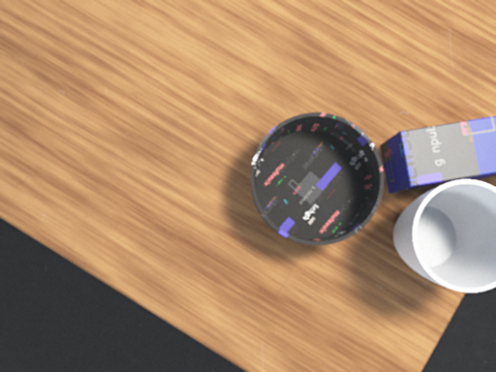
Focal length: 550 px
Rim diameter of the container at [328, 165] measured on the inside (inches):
3.7 in
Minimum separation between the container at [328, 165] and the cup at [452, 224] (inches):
0.7 in
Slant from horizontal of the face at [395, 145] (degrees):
90°
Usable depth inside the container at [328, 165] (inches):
1.7 in
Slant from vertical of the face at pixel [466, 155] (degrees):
90°
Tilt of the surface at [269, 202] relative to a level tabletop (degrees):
0°
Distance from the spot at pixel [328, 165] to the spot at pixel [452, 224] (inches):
4.4 in
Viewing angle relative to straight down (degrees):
6°
